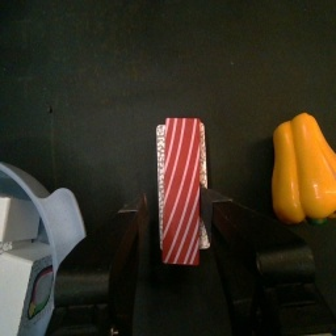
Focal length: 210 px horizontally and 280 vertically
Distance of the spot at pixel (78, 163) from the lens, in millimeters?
~162 mm
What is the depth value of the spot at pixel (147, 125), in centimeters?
~16 cm
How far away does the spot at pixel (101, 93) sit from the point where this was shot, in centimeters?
~17 cm
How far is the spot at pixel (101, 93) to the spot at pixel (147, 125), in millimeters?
~42 mm
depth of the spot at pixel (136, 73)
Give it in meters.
~0.17 m
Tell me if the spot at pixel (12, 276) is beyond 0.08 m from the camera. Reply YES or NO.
YES
